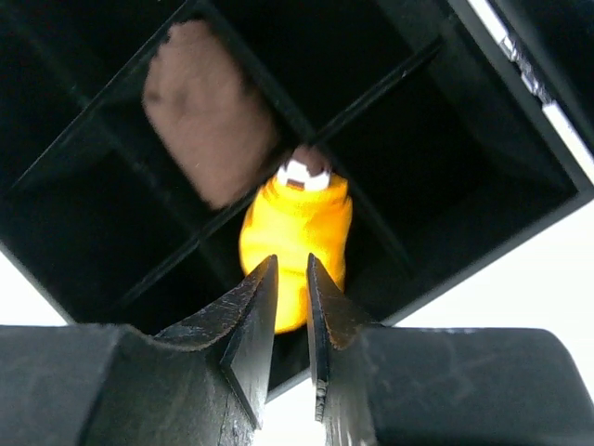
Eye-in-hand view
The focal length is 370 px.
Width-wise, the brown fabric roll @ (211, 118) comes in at 5 cm.
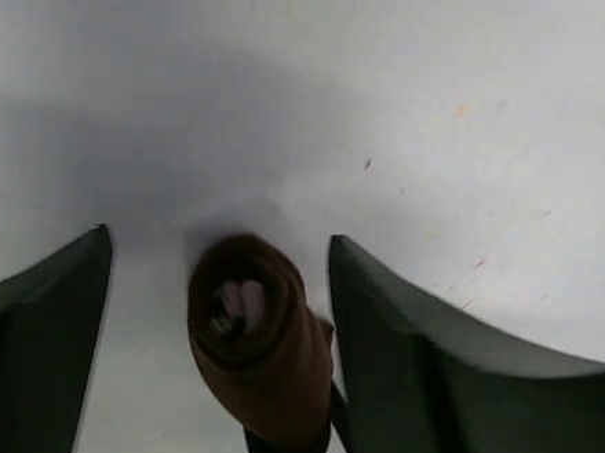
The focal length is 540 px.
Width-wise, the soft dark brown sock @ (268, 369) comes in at 5 cm.
